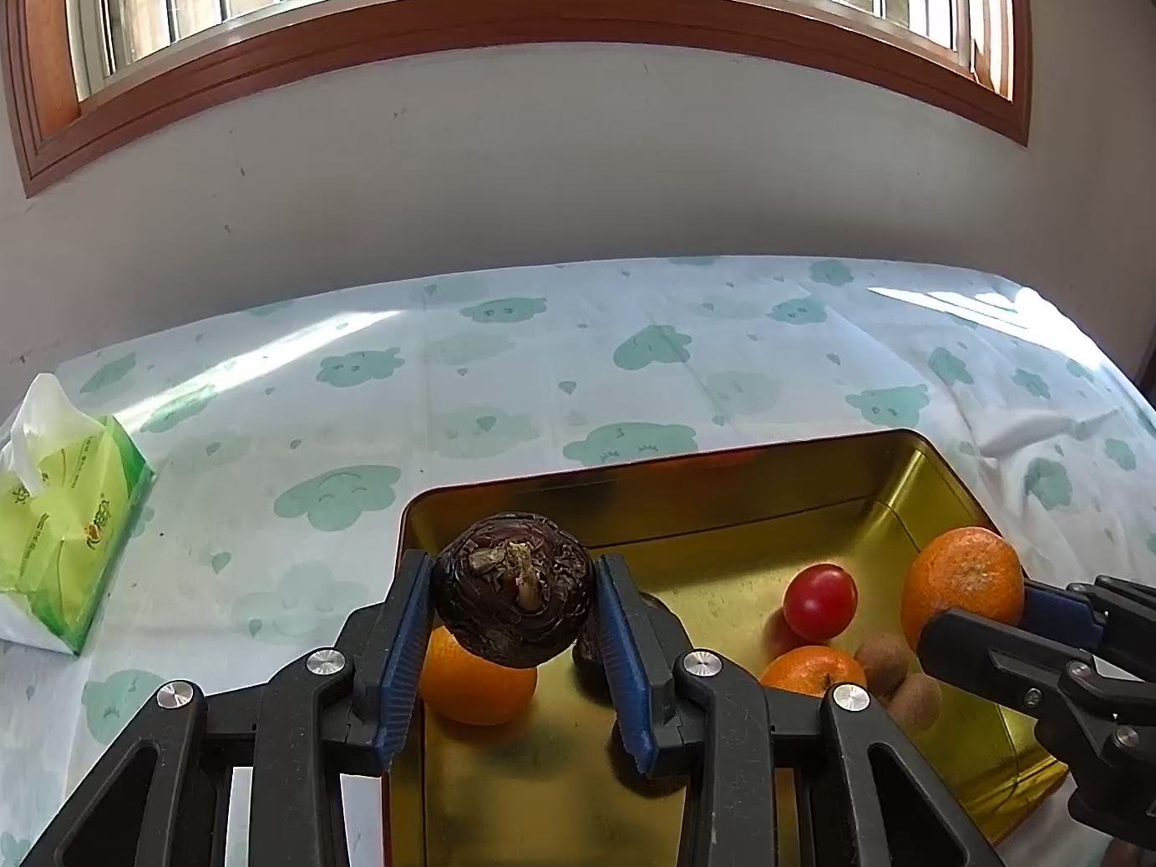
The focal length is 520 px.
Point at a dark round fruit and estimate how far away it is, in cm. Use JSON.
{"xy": [510, 587], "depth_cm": 10.4}
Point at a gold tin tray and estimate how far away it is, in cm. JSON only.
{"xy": [515, 832], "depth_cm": 13.0}
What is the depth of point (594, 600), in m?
0.11
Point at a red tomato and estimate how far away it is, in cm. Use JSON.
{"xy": [822, 595], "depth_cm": 16.0}
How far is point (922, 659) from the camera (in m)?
0.09
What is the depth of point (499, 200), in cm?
52.7
